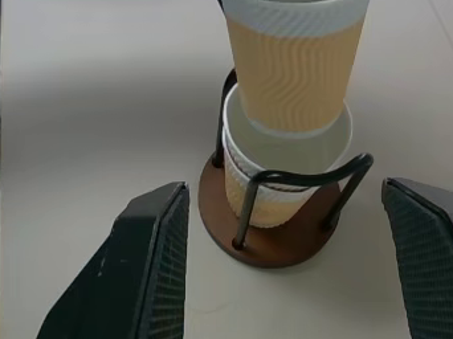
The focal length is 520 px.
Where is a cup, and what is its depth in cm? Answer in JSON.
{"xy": [294, 39], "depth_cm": 22.2}
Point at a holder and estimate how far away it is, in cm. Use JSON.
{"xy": [282, 246], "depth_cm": 36.0}
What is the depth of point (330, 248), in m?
0.369
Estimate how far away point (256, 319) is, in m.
0.342
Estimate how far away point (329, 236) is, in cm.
36.9
